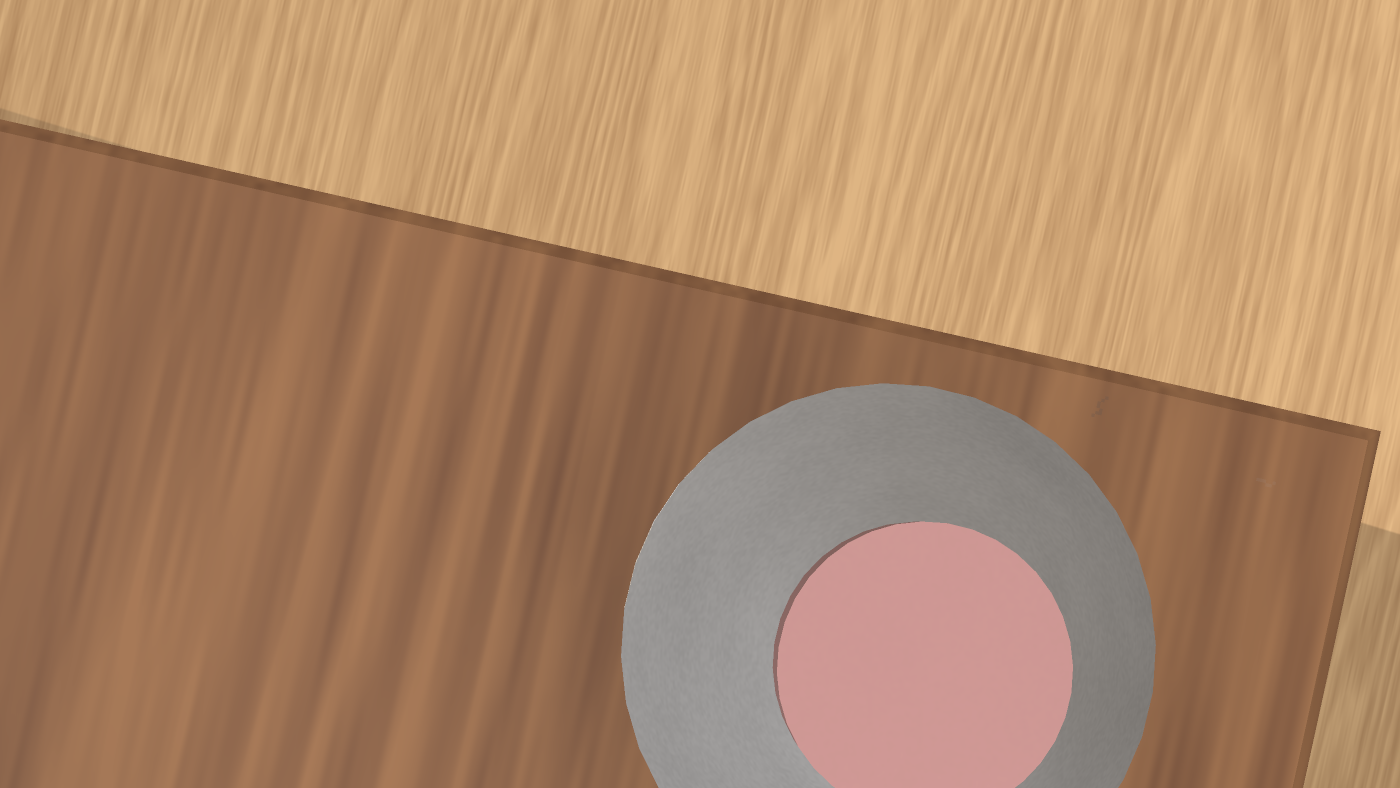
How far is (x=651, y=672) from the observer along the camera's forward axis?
41.0 cm

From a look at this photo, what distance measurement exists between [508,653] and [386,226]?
68 mm

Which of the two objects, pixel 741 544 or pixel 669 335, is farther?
pixel 669 335

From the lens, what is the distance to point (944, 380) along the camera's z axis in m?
0.549

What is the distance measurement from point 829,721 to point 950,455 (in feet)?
0.169

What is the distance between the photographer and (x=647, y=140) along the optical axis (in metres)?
1.328

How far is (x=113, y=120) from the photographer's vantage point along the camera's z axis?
132.5 centimetres

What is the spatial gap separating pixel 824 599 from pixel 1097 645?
1.99 inches

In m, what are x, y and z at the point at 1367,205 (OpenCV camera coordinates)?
(0.249, -0.070, 1.330)

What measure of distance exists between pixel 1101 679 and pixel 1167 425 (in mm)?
152

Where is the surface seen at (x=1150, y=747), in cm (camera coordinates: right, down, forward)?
(6.9, 5.4, 54.7)

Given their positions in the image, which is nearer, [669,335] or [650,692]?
[650,692]

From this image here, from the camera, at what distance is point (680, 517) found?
413 millimetres

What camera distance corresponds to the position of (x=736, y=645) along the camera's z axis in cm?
39.2

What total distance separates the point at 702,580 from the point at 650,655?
14 millimetres

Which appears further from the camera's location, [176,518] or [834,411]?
[176,518]

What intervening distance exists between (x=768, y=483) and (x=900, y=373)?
0.482 ft

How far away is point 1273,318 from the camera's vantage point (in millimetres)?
1328

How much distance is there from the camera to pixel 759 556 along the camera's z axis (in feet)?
1.292

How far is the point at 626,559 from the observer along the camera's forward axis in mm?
547

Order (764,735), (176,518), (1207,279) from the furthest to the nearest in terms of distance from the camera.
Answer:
(1207,279)
(176,518)
(764,735)

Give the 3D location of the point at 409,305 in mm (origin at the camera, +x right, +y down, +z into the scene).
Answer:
(-45, -14, 548)

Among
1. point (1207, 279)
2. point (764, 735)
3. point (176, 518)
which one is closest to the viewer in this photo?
point (764, 735)
